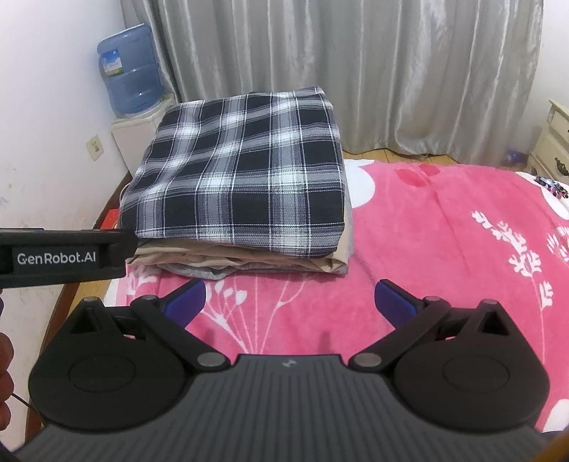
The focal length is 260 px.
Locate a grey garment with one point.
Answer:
(199,272)

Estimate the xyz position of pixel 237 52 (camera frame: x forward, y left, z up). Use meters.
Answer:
(1.070, 0.247, 0.806)

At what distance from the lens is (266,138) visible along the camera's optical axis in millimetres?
258

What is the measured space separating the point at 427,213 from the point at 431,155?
119.8 centimetres

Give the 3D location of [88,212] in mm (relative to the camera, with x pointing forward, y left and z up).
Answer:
(1034, 997, 39)

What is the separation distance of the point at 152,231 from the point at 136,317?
0.178 m

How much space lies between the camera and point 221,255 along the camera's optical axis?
0.752 ft

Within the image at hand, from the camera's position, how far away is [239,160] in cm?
24.8

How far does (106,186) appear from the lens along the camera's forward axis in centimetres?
117.3

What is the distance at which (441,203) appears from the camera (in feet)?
0.983

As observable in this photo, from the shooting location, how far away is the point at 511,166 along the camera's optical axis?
110.6cm

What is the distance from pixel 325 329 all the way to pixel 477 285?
0.166 meters

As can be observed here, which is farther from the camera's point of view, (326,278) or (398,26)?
(398,26)

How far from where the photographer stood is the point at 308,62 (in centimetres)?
107.1

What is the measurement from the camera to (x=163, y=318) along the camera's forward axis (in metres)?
0.073

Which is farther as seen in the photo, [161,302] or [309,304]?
[309,304]

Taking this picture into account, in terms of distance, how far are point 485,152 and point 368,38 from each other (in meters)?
0.831

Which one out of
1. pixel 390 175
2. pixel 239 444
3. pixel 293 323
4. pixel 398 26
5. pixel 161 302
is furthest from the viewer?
pixel 398 26
